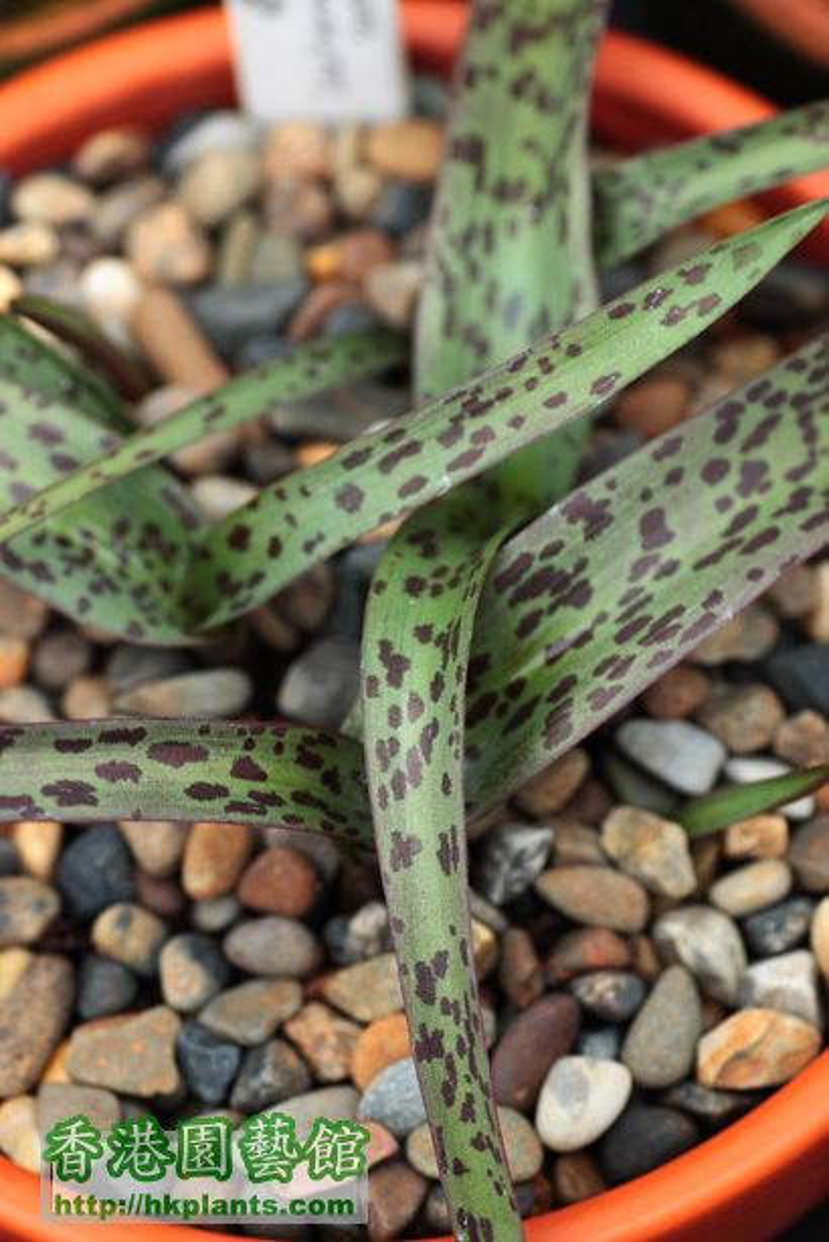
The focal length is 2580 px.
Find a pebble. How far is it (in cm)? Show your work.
Pixel: (191, 694)
Edges: (114, 704), (251, 688)
Span in the image = √((251 - 114)² + (704 - 688)²) = 138 px
True span ≈ 1.8 cm
Depth = focal length · true span / span in the image = 2580 · 1.8 / 138 = 33.7 cm
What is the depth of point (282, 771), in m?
0.295
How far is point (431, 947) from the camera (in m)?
0.279
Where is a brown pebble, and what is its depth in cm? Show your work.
Pixel: (757, 1050)
Edges: (698, 1065), (819, 1034)
Span in the image = √((819 - 698)² + (1065 - 1034)²) = 125 px
True span ≈ 1.5 cm
Depth = focal length · true span / span in the image = 2580 · 1.5 / 125 = 31.0 cm
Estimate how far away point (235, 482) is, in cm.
35.6
